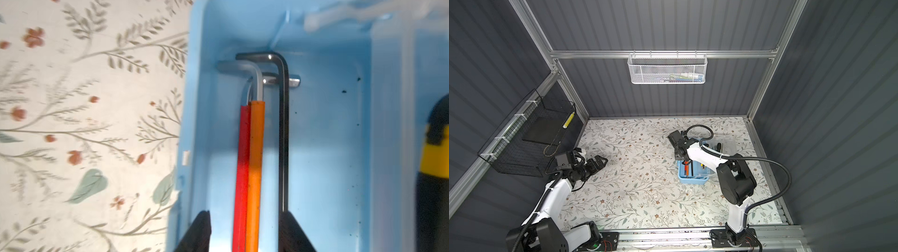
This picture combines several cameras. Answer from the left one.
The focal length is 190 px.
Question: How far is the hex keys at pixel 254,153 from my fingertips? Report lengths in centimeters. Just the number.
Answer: 6.7

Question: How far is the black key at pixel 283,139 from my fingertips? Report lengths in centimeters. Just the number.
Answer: 8.6

